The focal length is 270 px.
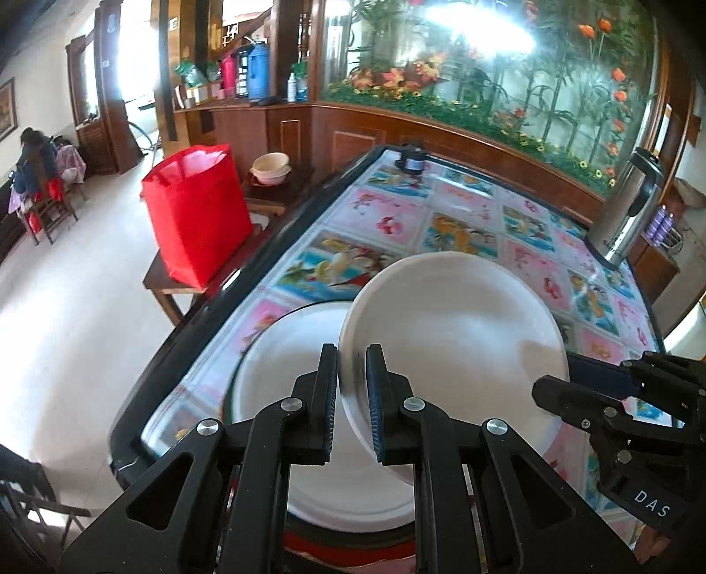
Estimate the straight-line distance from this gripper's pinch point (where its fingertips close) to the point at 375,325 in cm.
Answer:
2.2

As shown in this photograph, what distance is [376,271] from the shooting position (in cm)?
34.3

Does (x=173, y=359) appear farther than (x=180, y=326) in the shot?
No

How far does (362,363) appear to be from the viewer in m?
0.12

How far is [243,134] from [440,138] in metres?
1.05

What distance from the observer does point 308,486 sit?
11.8 cm

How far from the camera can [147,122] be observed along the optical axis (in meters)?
2.41

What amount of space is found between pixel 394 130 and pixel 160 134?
181.4 centimetres

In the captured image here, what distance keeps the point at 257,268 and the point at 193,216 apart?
1.027 feet

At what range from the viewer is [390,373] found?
3.84 inches

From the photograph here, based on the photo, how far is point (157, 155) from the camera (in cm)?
248.5

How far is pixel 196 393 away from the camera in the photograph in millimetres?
213

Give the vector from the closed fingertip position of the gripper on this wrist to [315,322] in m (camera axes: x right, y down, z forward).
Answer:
(-0.023, -0.012, 0.053)

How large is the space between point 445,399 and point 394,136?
1338 millimetres

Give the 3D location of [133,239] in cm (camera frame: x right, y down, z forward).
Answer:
(-155.4, -35.5, 147.5)

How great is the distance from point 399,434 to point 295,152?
1569mm

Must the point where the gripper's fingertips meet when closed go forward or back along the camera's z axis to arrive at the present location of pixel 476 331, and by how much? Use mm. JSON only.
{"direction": "forward", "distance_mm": 25}

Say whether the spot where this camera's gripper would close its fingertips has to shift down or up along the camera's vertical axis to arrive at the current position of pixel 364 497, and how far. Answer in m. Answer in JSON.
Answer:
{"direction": "down", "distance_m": 0.081}

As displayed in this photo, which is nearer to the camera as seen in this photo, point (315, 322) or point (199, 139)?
point (315, 322)

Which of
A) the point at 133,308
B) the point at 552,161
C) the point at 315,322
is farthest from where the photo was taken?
the point at 133,308

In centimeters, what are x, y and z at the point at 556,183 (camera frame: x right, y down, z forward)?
(102.2, -52.0, 98.5)

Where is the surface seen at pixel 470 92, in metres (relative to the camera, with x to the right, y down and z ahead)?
(0.574, -0.936, 0.953)

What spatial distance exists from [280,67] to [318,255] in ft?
4.58

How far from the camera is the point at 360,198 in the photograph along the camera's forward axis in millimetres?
463

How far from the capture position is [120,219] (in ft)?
5.36

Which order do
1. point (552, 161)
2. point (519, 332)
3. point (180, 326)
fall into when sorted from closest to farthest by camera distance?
point (519, 332) < point (180, 326) < point (552, 161)

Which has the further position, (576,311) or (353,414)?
(576,311)
